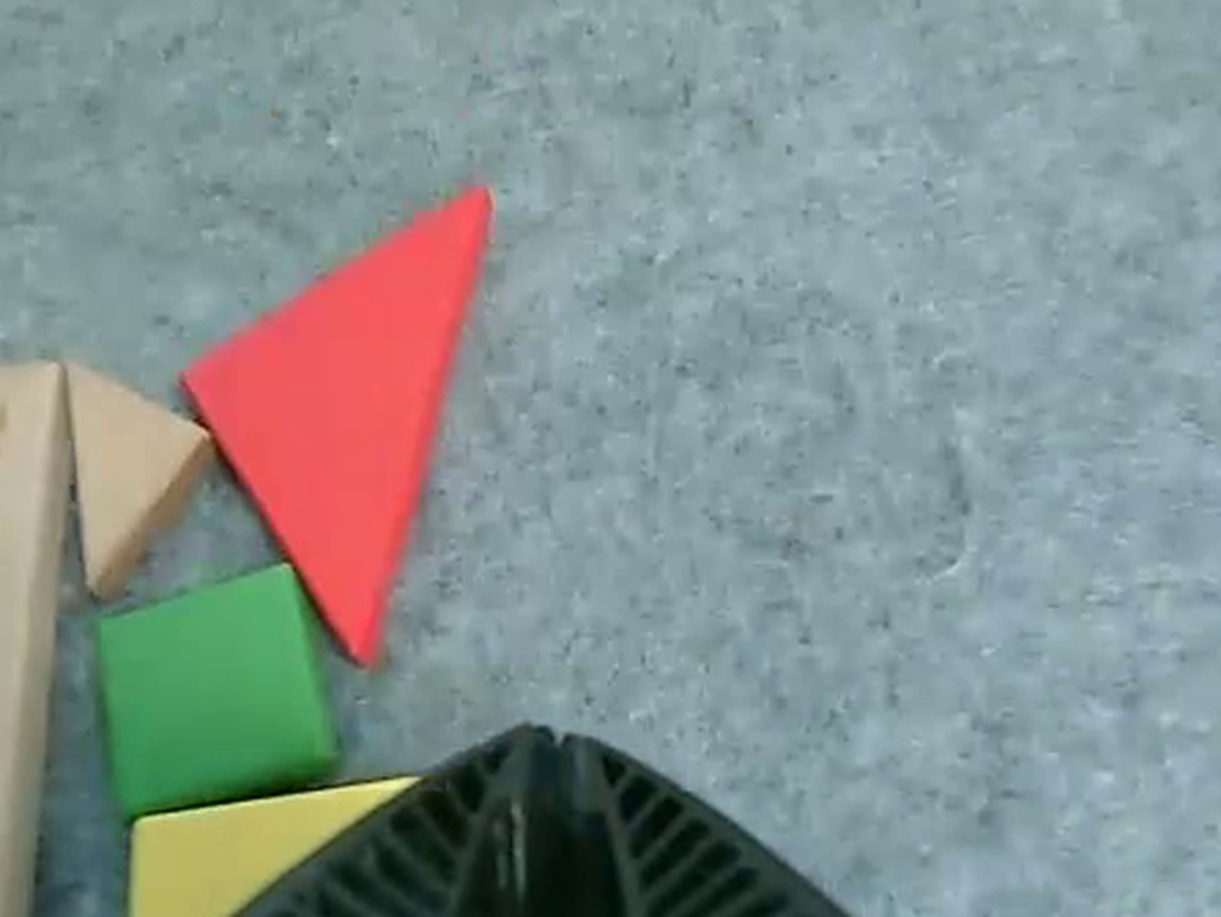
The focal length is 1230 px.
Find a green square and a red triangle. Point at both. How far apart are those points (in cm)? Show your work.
Green square: pixel (212, 691), depth ≈ 20.3 cm
Red triangle: pixel (316, 403), depth ≈ 22.2 cm
Difference across the image ≈ 5.1 cm
Depth difference = 22.2 − 20.3 = 1.9 cm
Total distance = √(difference across the image² + depth difference²) = √(5.1² + 1.9²) = 5.4 cm
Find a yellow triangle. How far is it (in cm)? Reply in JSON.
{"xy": [140, 453], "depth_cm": 22.3}
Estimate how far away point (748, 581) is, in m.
0.210
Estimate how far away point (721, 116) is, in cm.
24.8
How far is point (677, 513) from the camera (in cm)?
21.6
